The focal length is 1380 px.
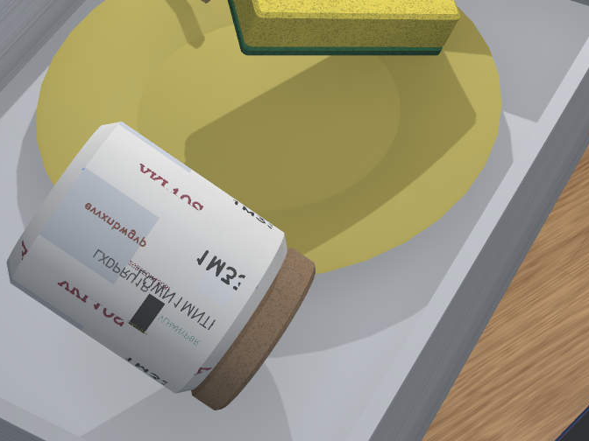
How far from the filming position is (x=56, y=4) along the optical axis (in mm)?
761

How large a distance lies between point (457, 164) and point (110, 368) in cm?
19.5

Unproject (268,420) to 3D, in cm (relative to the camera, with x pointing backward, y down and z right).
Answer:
(-60.5, 8.8, -1.1)

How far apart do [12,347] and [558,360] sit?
0.815 ft

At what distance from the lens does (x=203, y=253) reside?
0.551 m

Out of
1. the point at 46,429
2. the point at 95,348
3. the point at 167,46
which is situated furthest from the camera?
the point at 167,46

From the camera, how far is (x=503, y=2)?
0.768 m

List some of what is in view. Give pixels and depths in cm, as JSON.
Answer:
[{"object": "plate", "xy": [282, 121], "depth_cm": 71.3}, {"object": "jar", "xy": [161, 267], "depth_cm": 54.7}]

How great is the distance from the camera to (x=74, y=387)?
62.1 centimetres

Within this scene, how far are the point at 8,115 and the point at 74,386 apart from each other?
17.9 cm

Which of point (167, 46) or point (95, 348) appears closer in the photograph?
point (95, 348)

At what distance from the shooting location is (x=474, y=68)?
717 mm

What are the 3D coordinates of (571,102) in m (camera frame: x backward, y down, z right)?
(-0.625, -0.053, 0.124)

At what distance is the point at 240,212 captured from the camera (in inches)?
22.59

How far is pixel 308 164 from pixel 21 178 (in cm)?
14.6

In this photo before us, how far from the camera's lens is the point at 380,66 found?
28.95 inches

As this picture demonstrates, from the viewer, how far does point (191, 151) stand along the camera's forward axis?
0.703m
